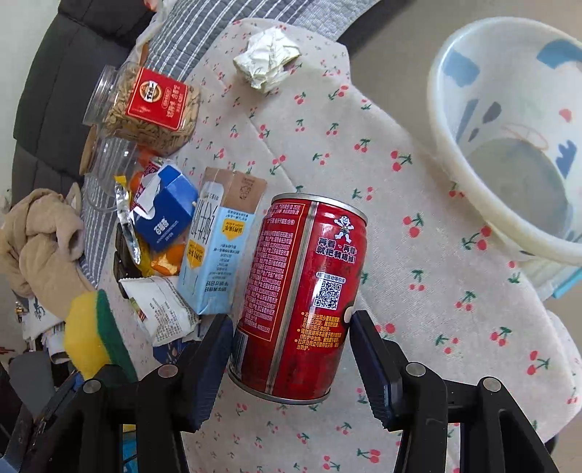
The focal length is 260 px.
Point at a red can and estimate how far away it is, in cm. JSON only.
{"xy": [300, 291], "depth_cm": 9.8}
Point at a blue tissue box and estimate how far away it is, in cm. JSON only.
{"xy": [164, 218], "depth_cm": 25.1}
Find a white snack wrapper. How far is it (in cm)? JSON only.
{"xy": [160, 306], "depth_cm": 22.1}
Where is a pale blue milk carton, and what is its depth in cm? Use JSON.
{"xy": [215, 255], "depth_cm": 19.8}
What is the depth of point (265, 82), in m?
0.197
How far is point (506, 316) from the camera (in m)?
0.097
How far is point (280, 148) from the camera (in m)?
0.206
